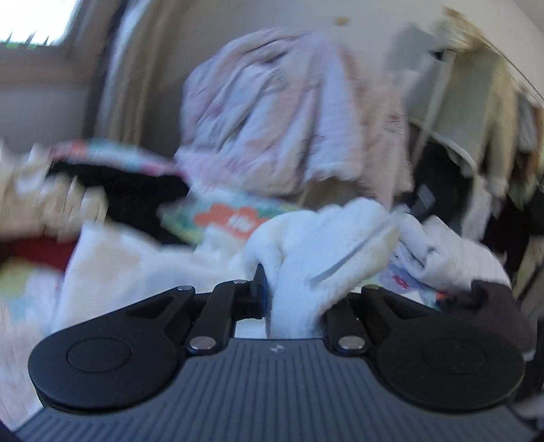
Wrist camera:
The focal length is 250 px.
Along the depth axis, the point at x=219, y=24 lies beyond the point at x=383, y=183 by 20.6cm.
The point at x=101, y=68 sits 80.4cm from the camera.
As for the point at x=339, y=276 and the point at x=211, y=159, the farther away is the point at x=211, y=159.
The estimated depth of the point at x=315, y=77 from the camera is 75.1cm.
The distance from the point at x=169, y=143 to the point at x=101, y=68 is 55.0cm.
